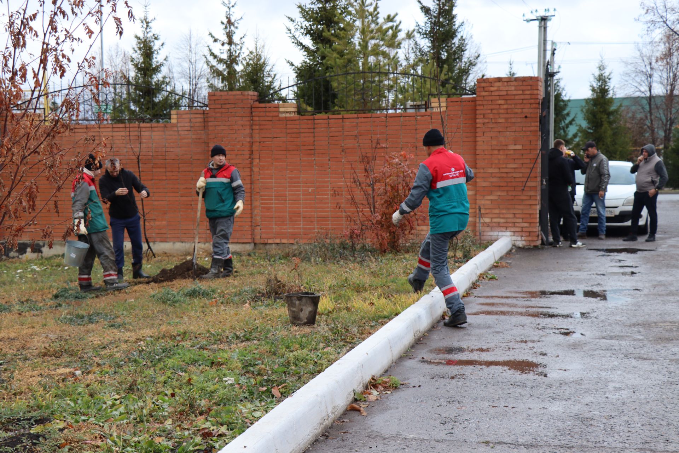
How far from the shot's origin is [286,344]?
5418 millimetres

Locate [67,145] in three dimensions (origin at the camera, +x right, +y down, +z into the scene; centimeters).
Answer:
(-558, -167, 1366)

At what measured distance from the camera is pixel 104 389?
14.5 feet

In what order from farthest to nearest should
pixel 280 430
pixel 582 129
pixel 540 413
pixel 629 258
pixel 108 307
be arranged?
1. pixel 582 129
2. pixel 629 258
3. pixel 108 307
4. pixel 540 413
5. pixel 280 430

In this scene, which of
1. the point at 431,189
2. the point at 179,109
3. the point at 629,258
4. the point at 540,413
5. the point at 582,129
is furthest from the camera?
the point at 582,129

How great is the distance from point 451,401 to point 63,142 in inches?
454

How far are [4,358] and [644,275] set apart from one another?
25.6 feet

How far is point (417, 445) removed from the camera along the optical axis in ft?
11.9

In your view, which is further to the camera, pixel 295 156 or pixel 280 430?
pixel 295 156

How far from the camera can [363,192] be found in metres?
11.8

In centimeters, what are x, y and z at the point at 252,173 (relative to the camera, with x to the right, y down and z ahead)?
(-164, -100, 1254)

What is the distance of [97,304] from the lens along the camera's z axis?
8203 mm

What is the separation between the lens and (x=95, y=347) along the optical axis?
5.82 m

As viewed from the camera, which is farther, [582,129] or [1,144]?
[582,129]

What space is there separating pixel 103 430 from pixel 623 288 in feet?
21.6

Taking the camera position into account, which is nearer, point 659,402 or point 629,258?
point 659,402

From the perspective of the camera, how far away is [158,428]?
12.0ft

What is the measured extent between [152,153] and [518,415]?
1051cm

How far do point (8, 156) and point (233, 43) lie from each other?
84.8 feet

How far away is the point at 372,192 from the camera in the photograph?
11031 millimetres

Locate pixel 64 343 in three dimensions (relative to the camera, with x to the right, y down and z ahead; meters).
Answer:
(-2.48, 1.05, 6.01)

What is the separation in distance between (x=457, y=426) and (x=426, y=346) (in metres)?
1.93

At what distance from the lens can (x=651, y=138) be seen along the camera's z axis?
56531mm
